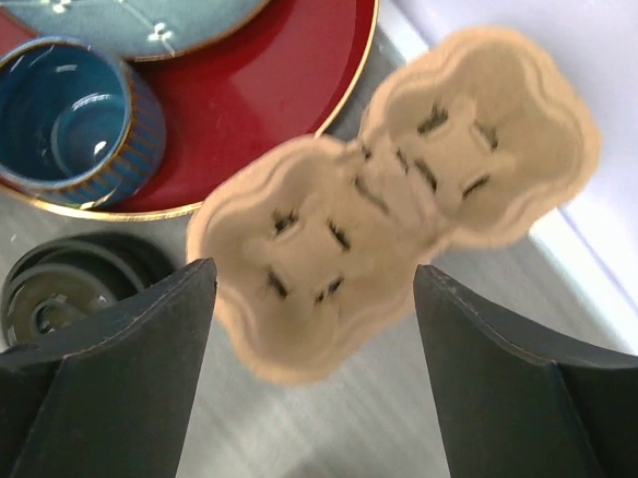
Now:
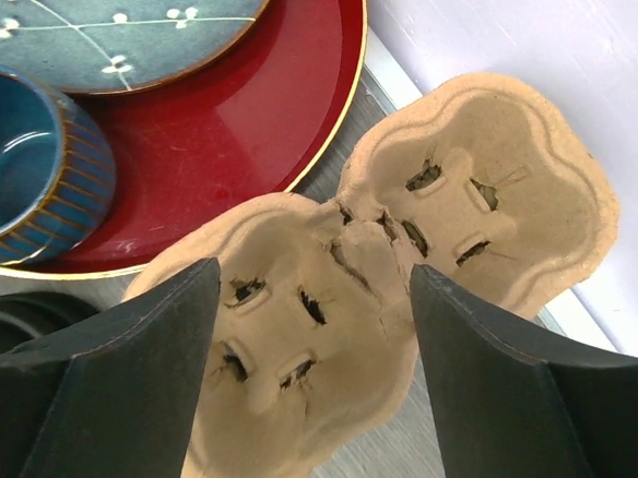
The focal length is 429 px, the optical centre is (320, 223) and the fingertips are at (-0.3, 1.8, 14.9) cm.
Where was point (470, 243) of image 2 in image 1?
[474, 179]
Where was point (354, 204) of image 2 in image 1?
[374, 144]
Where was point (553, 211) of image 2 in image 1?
[545, 146]
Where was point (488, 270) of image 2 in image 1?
[488, 199]
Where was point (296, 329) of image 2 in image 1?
[327, 253]
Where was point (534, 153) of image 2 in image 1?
[528, 96]
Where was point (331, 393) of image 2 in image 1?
[360, 299]
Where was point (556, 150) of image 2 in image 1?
[547, 92]
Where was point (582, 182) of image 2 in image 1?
[570, 120]
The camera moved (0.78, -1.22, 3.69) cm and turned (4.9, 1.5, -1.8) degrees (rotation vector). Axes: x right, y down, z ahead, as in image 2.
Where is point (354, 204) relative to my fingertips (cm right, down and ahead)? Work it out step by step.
Same point in image 1: (374, 144)
Lens distortion: small
With the camera's turn undone = (374, 144) rotated by (-4.9, -1.5, 1.8) degrees = (364, 183)
Shift in y = 183 - 204 = -21 px
Pixels from centre = 183 - 223 = -40 px
Depth = (focal length * move down - pixels from centre * move ahead) / shift = (429 * (-1.22) - (-40) * 3.69) / (-21) = (-523.38 - (-147.6)) / (-21) = -375.78 / (-21) = 17.9 cm
Right of the camera = (x - centre x) * depth / focal length = (354 - 320) * 17.9 / 429 = 1.4 cm
Down from the camera = (y - centre y) * depth / focal length = (204 - 223) * 17.9 / 429 = -0.8 cm
Offset = (right, down, depth) - fingertips = (1.4, -0.8, 17.9) - (-0.3, 1.8, 14.9) = (1.7, -2.6, 3.0) cm
Between the fingers? no
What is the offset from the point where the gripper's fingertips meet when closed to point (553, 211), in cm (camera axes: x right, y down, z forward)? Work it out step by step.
Same point in image 1: (545, 146)
Lens distortion: small
With the camera's turn undone = (545, 146) rotated by (-4.9, -1.5, 1.8) degrees = (530, 191)
Shift in x = 530 - 553 = -23 px
Pixels from centre = 530 - 320 = 210 px
Depth = (focal length * move right - pixels from centre * move ahead) / shift = (429 * 0.78 - 210 * 3.69) / (-23) = (334.62 - 774.9) / (-23) = -440.28 / (-23) = 19.1 cm
Right of the camera = (x - centre x) * depth / focal length = (553 - 320) * 19.1 / 429 = 10.4 cm
Down from the camera = (y - centre y) * depth / focal length = (211 - 223) * 19.1 / 429 = -0.5 cm
Offset = (right, down, depth) - fingertips = (10.4, -0.5, 19.1) - (-0.3, 1.8, 14.9) = (10.7, -2.3, 4.2) cm
Between the fingers? no
